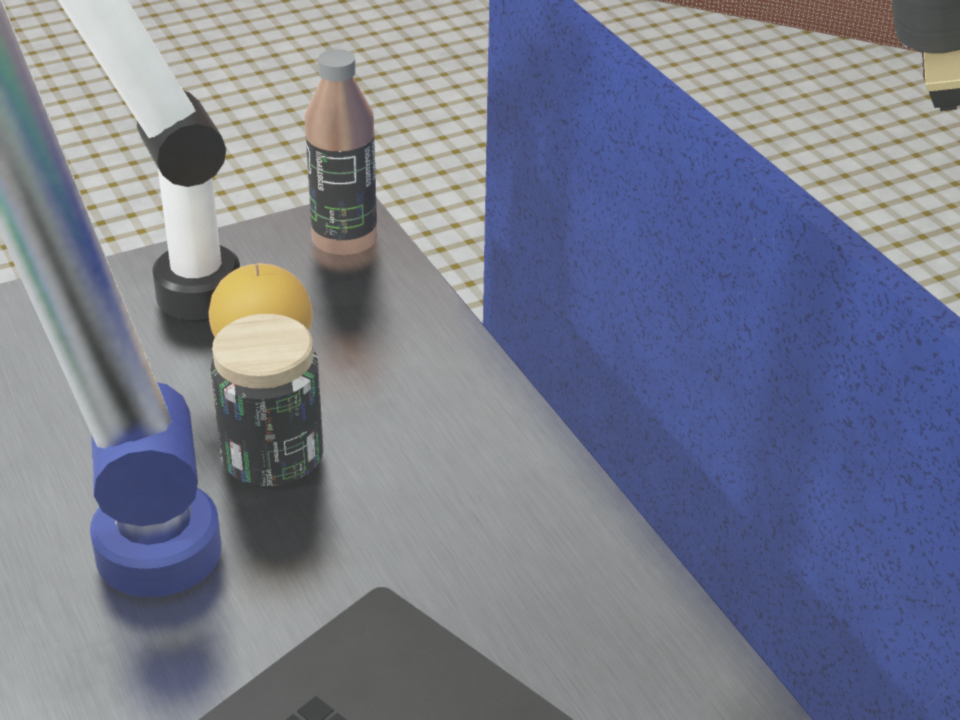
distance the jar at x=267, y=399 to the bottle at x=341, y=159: 29.8cm
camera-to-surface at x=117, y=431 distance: 99.3cm
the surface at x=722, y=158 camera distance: 114.8cm
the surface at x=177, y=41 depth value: 337.4cm
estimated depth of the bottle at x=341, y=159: 132.1cm
